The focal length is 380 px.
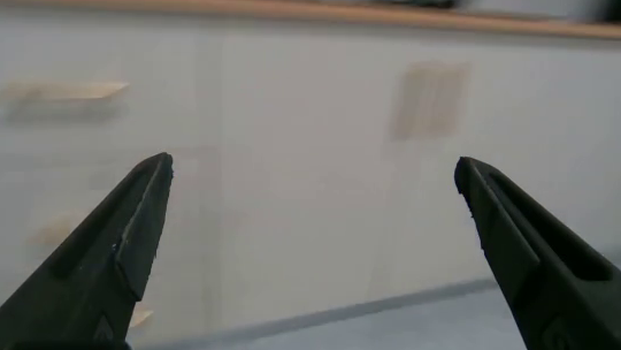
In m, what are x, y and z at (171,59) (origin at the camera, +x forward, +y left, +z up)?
(0.560, 0.212, 0.177)

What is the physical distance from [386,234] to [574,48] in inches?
24.06

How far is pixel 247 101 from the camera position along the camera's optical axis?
25.35 inches

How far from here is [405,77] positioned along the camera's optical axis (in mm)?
754

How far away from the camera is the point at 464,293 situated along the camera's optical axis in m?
1.163

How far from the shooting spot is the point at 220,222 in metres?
0.740

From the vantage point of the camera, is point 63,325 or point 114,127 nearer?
point 63,325

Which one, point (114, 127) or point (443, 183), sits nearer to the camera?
point (114, 127)

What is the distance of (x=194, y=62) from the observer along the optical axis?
1.891ft

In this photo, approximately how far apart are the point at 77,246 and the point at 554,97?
111.7cm

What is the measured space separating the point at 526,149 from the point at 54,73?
3.479 ft

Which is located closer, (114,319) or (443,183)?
(114,319)

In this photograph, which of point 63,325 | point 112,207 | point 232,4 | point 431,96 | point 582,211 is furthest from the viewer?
point 582,211

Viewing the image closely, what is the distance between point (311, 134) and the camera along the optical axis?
28.71 inches

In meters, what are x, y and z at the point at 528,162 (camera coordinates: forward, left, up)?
(1.052, -0.589, 0.033)

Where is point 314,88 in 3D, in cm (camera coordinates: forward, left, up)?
(68.3, -0.5, 15.8)

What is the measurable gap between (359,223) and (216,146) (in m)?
0.409

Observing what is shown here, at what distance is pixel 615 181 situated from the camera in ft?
4.224

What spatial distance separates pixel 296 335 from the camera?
0.948 m

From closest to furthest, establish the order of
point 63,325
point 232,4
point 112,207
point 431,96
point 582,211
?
point 63,325 → point 112,207 → point 232,4 → point 431,96 → point 582,211

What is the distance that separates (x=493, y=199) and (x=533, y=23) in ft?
2.905

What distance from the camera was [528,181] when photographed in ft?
3.567

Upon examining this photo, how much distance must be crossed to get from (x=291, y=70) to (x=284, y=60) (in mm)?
23
